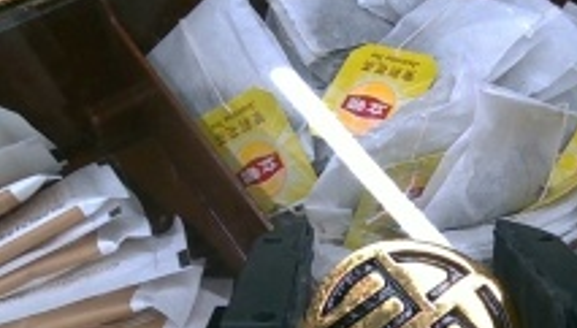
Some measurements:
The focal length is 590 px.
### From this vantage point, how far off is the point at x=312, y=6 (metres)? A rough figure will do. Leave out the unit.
0.17

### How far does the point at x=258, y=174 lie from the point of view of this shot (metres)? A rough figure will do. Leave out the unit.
0.16

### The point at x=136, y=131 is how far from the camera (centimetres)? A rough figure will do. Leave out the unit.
20

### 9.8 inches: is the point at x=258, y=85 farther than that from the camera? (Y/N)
N

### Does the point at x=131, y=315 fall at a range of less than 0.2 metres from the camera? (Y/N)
Y

